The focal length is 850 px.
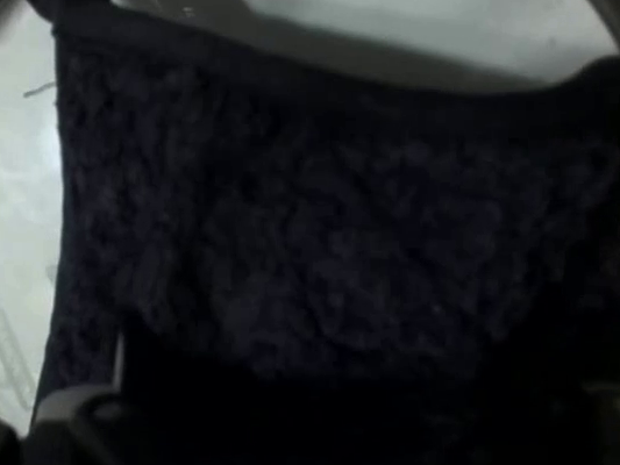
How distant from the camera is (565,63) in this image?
0.685 feet

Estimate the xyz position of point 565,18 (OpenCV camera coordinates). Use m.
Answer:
(0.056, -0.048, 0.205)

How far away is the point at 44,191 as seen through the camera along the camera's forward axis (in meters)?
0.202

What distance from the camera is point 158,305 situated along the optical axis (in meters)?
0.157

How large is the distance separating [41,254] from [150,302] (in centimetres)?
6.3

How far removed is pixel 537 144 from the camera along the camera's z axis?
0.156m

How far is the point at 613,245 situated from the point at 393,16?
7.1 centimetres

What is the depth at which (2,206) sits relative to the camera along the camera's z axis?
202 millimetres

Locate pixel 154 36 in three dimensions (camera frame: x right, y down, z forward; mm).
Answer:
(-28, -36, 154)

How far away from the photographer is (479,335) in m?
0.162

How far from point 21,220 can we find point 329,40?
8.6 centimetres

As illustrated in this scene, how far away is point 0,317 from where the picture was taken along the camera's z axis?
212 mm

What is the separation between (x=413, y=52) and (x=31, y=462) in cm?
13.2

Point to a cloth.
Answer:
[333, 214]

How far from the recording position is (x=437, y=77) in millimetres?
207
